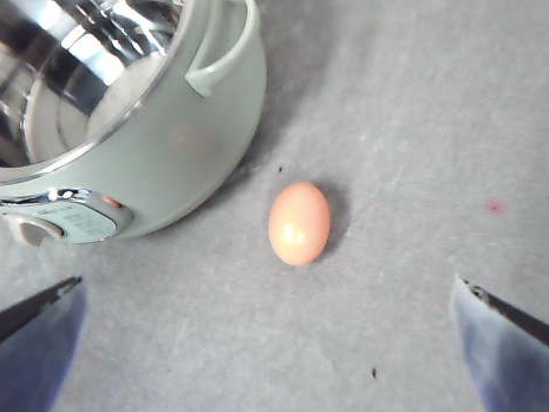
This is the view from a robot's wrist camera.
Guess how far the surface at <546, 363> is from the lens.
3.8 inches

What's the depth of the egg located at <301, 223> in this frame?
14.1 inches

Need to know if the table located at <461, 84> is further from the camera than the surface at <248, 6>. True or false?
true

Tell me the distance between the camera and the surface at <164, 36>.
17.9 inches

distance the egg located at <301, 223> and the table located at <461, 84>
6.3 inches

Quick sanity check: the surface at <335, 385> more than 8.1 inches out from the camera? True or false?
true

